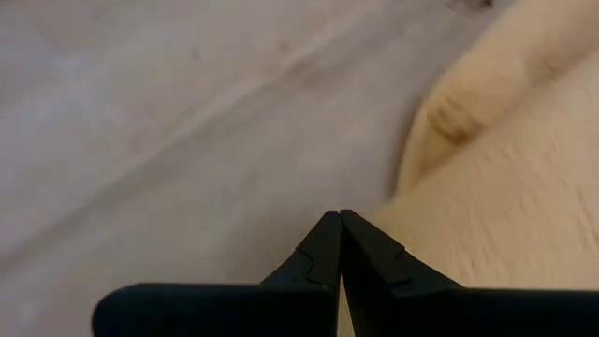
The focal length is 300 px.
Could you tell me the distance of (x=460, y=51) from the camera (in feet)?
0.53

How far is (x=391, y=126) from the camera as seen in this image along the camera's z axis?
0.475ft

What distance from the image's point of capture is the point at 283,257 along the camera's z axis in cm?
12.3

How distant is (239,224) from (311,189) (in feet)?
0.11

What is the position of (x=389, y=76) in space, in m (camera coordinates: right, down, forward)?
(0.044, -0.048, 0.151)

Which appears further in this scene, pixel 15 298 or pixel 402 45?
pixel 402 45

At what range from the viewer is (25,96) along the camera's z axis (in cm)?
12.3

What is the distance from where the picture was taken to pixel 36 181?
0.382 feet

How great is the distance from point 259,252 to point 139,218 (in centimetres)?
4.9

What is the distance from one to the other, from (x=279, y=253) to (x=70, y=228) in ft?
0.26

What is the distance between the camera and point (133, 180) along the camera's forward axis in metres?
0.12

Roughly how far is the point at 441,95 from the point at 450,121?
0.042 ft

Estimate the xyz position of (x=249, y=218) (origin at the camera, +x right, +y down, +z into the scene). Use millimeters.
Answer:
(-22, 19, 125)

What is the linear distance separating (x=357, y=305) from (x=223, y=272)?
6.1cm

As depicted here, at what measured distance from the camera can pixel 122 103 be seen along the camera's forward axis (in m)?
0.13

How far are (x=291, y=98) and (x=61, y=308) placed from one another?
0.12m

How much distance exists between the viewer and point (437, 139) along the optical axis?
13.7cm

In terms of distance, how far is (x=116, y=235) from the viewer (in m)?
0.12

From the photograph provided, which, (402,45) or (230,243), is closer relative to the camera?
(230,243)

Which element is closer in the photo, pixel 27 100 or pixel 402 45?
pixel 27 100

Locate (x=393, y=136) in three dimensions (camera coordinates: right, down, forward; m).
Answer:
(0.043, -0.017, 0.144)
